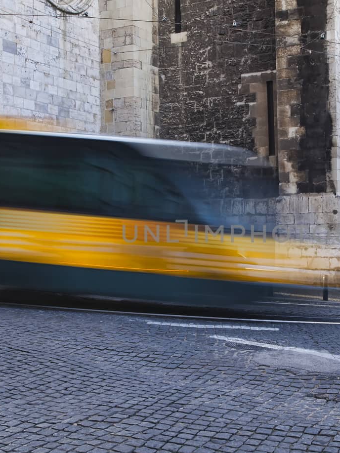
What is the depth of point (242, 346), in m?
6.395
